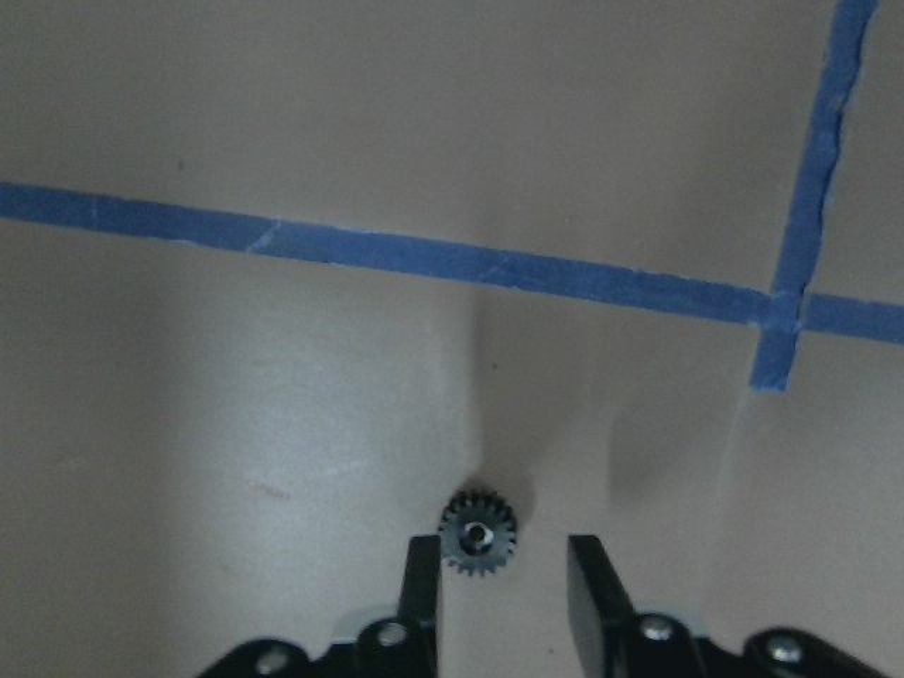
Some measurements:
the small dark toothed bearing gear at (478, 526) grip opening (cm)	2.1
